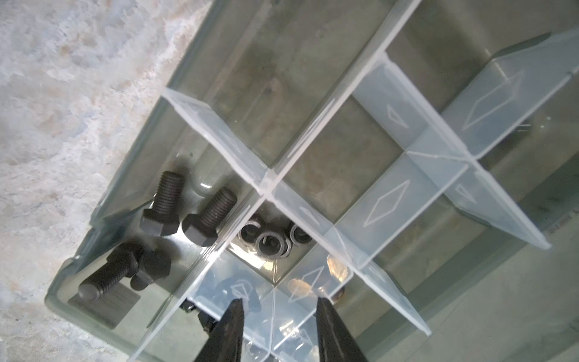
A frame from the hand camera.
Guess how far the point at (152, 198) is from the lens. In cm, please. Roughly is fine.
About 16 cm
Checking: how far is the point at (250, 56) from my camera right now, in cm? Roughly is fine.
About 13 cm
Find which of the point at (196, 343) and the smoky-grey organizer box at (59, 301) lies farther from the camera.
The point at (196, 343)
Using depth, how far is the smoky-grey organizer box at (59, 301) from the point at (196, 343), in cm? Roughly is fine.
About 12 cm
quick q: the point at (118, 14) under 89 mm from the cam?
No
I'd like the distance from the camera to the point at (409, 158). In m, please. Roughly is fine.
About 0.14 m
